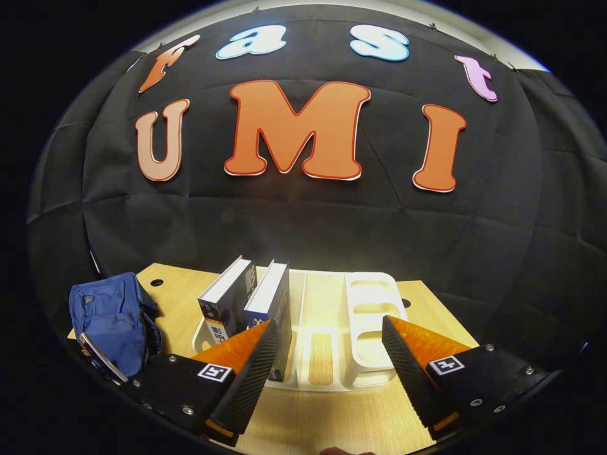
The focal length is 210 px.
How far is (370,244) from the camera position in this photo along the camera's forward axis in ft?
1.892

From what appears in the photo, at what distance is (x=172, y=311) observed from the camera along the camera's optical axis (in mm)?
465

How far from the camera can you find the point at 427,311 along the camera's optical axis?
47.4 cm

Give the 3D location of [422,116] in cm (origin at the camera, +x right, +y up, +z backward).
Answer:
(30.3, 33.8, -39.0)

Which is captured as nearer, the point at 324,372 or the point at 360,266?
the point at 324,372

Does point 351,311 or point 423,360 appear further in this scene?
point 351,311

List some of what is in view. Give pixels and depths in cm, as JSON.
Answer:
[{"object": "shelf", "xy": [368, 328], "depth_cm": 27.2}]

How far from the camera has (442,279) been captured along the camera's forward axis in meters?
0.608

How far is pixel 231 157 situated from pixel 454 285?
90.5 centimetres

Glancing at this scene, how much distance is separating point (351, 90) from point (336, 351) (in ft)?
2.281

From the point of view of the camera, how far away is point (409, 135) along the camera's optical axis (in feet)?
1.373

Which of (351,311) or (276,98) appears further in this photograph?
(276,98)

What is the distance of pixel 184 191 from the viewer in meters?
0.553

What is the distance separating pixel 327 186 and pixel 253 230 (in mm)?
258

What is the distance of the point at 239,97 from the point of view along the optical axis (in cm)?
41.4

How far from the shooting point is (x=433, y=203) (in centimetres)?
49.0

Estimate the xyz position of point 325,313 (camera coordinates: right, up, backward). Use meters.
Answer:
(0.048, -0.222, -0.422)

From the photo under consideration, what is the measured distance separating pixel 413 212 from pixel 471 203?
21.8 cm
